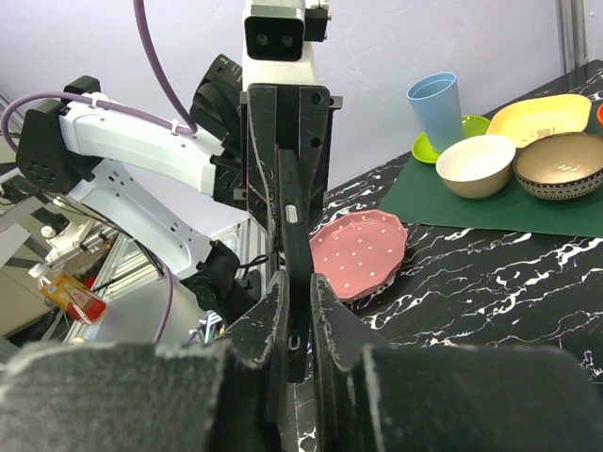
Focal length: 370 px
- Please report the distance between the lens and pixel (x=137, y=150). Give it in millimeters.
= 408
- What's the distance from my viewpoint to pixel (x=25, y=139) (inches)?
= 15.9
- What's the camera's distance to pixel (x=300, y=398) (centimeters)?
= 48.6
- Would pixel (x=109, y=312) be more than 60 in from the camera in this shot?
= No.
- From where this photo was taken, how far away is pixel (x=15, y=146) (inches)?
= 17.1
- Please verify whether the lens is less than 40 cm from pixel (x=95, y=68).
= No.
